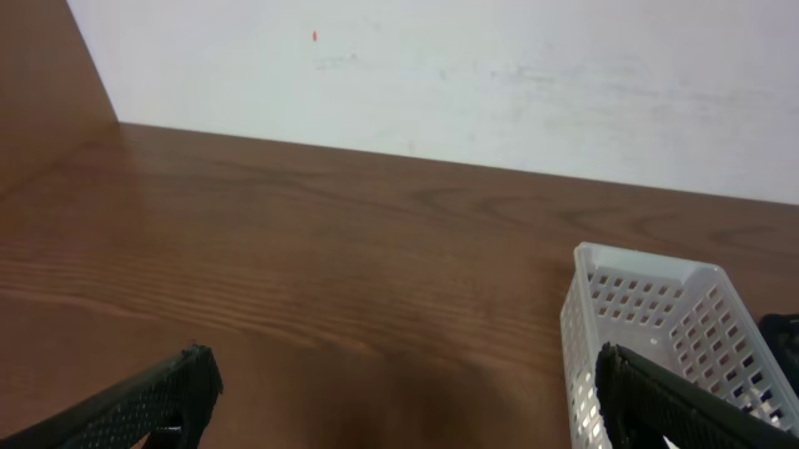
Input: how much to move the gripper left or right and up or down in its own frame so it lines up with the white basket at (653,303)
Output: 9.4 inches right, 6.4 inches down
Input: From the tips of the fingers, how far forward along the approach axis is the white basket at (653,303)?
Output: 9.4 inches
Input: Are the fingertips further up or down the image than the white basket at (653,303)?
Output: down
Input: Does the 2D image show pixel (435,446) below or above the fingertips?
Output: below
